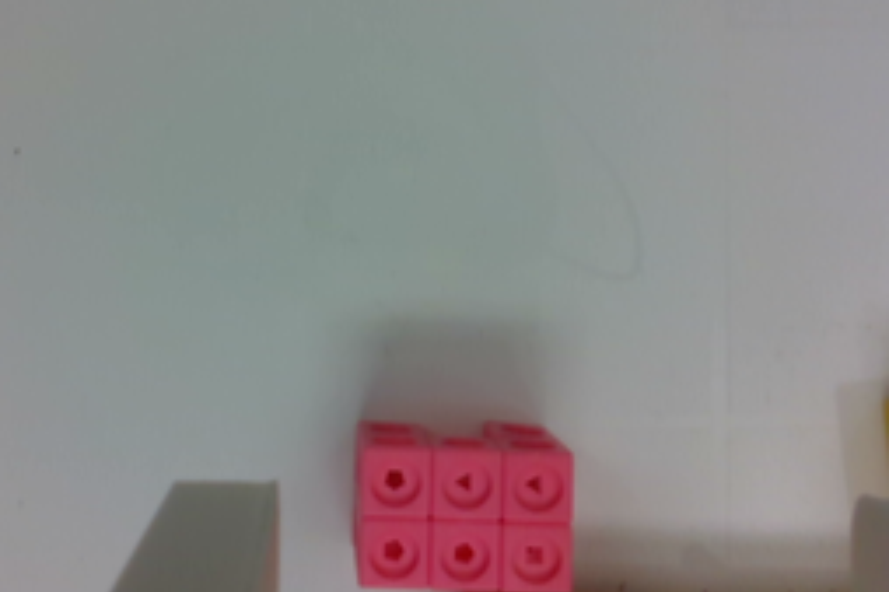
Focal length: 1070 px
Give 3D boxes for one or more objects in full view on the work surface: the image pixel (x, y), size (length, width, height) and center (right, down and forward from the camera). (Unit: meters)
pink cube block: [393, 460]; [0.022, 0.021, 0.035]; [-0.016, 0.049, 0.317] m
pink cube block: [537, 485]; [0.024, 0.020, 0.036]; [0.022, 0.049, 0.322] m

